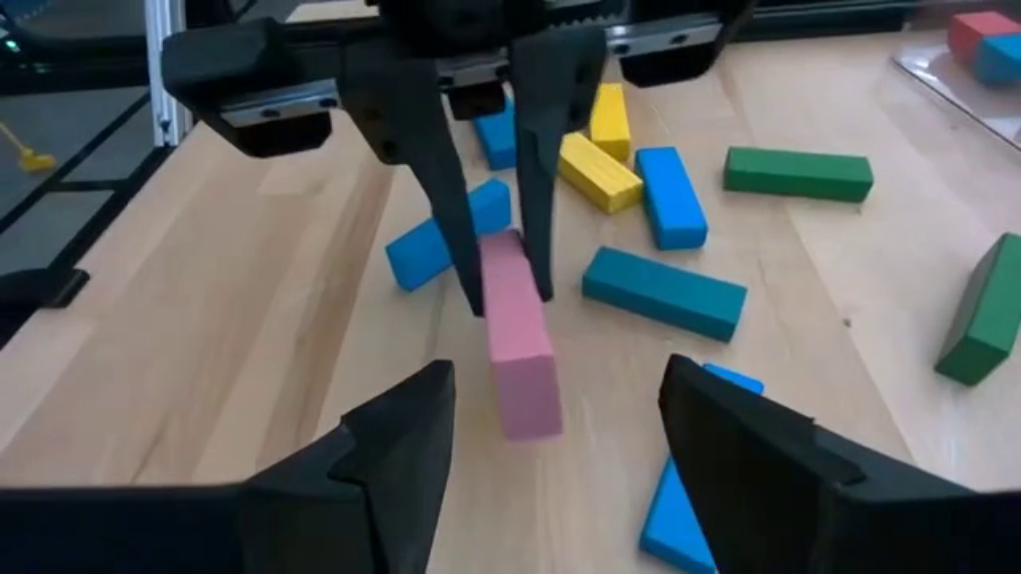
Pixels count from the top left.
Using a depth slice that isolates whichever of the blue block at (672, 206) and the pink block at (516, 321) is nearer, would the slice exclude the pink block at (516, 321)?

No

Hooking the green block at (820, 176) and towing it rightward across the picture would take it which way, away from the centre or toward the centre?

Away from the centre

If they were exactly equal in size, which would fill less of the frame: the pink block at (516, 321) or the green block at (820, 176)?

The green block

Sweeping the gripper from the image's right edge toward its left edge, which object does it meet first, the green block at (820, 176) or the pink block at (516, 321)?

The green block

If a spotlight sweeping sideways lit the pink block at (516, 321) first and then the blue block at (672, 206), which way was it moving, right or left?

Right

